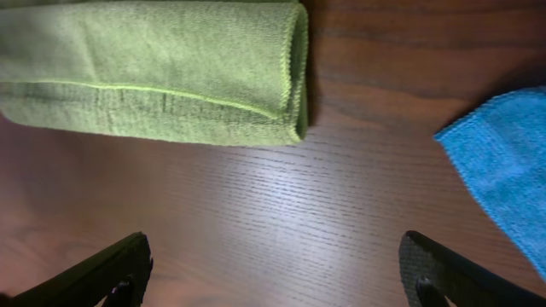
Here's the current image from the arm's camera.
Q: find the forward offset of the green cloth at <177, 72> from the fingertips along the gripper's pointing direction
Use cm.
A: 12.7 cm
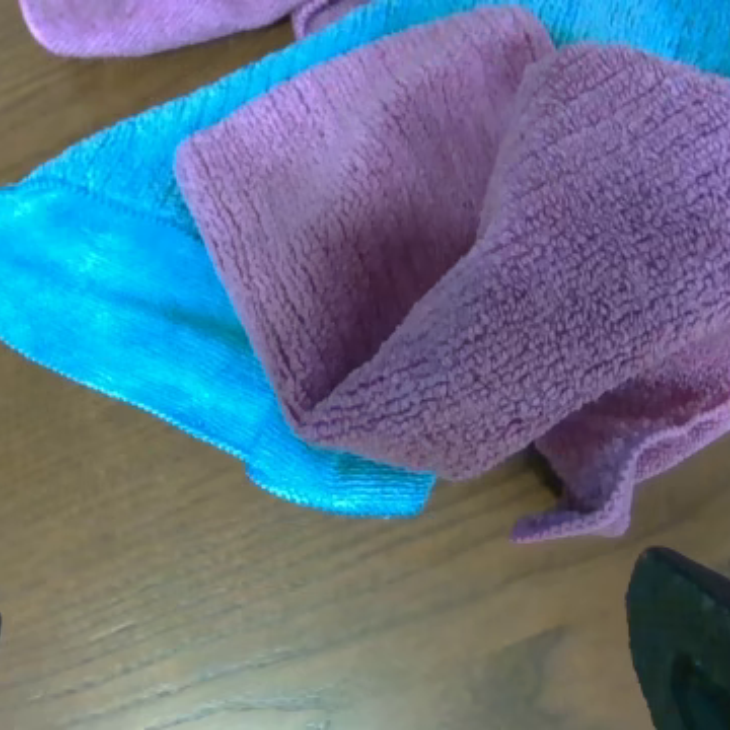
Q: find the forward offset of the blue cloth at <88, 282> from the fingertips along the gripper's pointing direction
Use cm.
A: 15.9 cm
